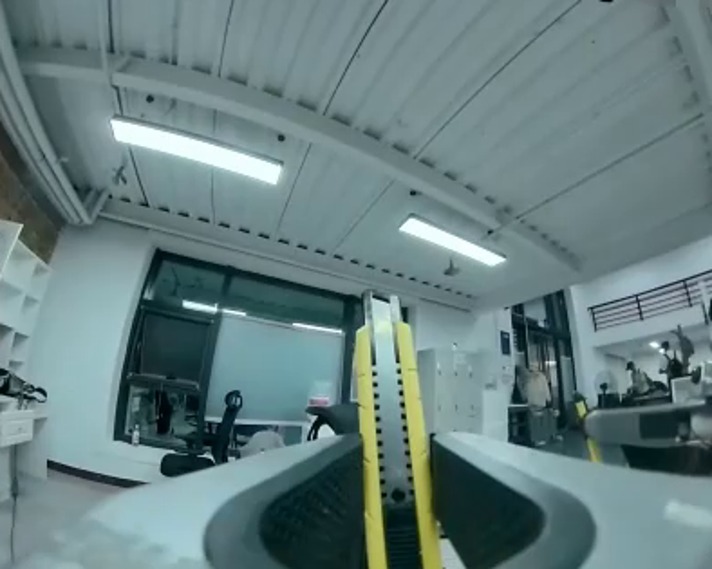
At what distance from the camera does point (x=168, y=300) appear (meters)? 2.92 m.
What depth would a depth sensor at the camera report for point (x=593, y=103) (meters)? 1.16 m.
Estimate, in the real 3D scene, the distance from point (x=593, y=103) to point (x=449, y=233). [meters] 1.41 m.
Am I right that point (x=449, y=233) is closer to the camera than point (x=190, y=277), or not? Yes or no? Yes.
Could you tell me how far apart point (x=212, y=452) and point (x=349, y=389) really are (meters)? 1.81 m.
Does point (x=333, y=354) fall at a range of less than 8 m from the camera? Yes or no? Yes.
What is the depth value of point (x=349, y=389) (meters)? 3.41 m.
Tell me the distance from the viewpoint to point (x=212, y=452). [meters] 2.08 m.
